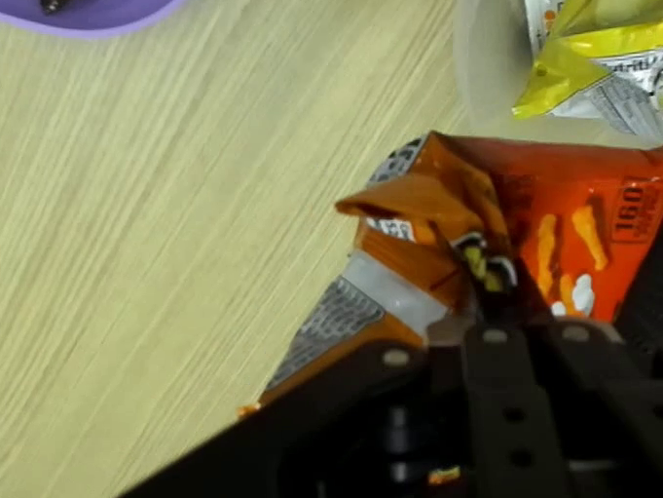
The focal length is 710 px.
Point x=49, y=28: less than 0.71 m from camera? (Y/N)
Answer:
Y.
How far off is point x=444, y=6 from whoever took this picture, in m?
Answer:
Around 0.361 m.
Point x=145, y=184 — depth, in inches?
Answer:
Around 16.1 in.
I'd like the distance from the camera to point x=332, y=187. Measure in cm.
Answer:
Around 43.0 cm.
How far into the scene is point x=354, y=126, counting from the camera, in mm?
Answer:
Around 403 mm.
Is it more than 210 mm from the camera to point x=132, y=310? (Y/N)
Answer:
Y.
